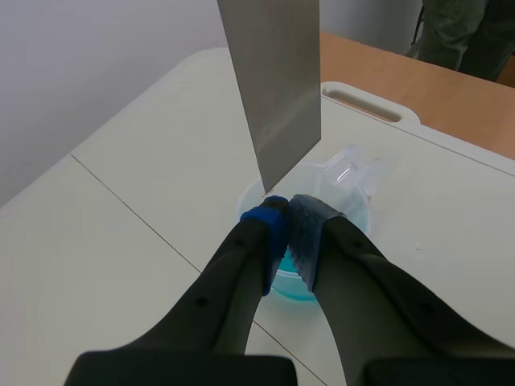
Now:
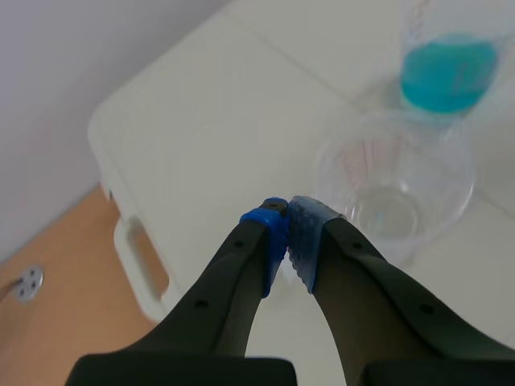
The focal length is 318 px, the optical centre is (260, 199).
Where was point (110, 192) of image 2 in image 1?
out of view
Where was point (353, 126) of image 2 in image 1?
hidden
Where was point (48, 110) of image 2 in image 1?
out of view
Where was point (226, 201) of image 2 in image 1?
out of view
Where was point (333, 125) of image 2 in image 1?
hidden
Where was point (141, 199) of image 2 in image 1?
out of view
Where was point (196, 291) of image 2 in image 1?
on the gripper
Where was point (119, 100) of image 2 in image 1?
out of view
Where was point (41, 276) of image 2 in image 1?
out of view
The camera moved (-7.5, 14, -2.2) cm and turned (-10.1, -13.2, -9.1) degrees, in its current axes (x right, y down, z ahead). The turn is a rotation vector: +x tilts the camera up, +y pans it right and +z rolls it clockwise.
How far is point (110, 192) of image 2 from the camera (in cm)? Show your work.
Same point in image 1: out of view, so can't triangulate
Estimated depth ≈ 38.3 cm
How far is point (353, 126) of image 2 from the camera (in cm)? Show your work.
Same point in image 1: hidden, so can't triangulate
Estimated depth ≈ 30.3 cm
